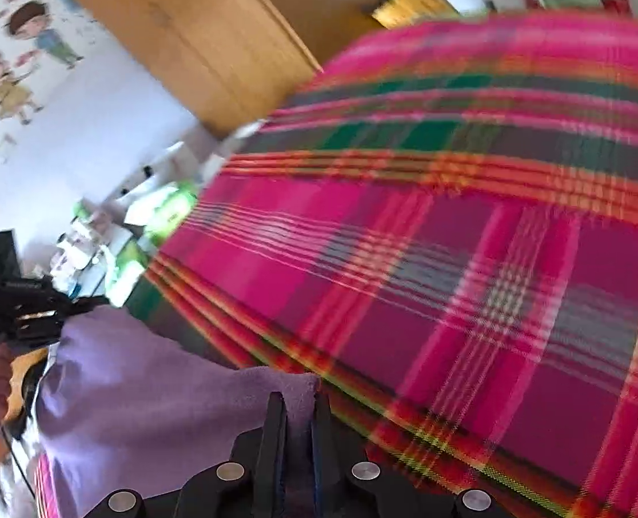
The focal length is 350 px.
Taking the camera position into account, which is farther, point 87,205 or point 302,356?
point 87,205

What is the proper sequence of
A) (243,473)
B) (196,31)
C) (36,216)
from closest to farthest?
(243,473)
(196,31)
(36,216)

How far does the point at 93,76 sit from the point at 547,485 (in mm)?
1731

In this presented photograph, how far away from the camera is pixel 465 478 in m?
0.088

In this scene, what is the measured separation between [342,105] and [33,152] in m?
1.433

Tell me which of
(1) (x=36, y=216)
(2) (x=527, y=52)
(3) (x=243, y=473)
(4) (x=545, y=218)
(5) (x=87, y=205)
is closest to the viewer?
(3) (x=243, y=473)

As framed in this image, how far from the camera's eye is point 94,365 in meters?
0.209

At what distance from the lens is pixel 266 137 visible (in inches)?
13.94

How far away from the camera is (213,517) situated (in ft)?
0.175

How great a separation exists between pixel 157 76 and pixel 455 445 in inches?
66.29

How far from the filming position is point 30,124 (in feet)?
3.307

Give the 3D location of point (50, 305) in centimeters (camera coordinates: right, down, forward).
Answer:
(-26.6, 3.6, 27.4)

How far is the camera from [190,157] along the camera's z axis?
4.344ft

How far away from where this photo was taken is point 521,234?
13.2 cm

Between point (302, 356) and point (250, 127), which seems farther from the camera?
point (250, 127)

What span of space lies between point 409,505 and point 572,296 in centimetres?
9.5

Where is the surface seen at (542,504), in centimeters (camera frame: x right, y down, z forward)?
(6.9, 6.9, 6.9)

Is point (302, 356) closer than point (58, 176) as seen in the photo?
Yes

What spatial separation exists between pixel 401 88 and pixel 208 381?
26.5 centimetres

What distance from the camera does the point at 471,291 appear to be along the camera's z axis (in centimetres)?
13.0

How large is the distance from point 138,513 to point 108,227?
51.02 inches

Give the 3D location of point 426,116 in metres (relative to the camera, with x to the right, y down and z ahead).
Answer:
(0.074, -0.100, 0.223)

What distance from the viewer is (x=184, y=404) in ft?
0.520
